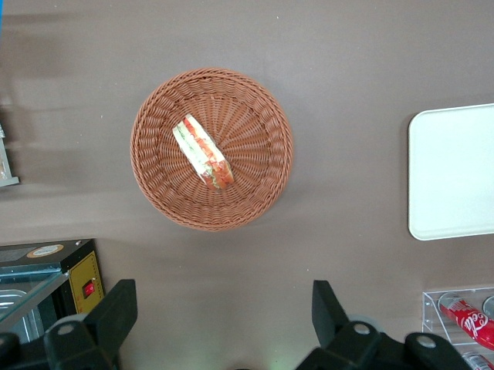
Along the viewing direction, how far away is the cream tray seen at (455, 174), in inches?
23.7 in from the camera.
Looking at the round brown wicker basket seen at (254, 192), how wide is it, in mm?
About 291 mm, judging by the image.
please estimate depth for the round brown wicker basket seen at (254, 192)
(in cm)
That's 59.0 cm.
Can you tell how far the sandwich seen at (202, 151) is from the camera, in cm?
Depth: 48.1 cm.
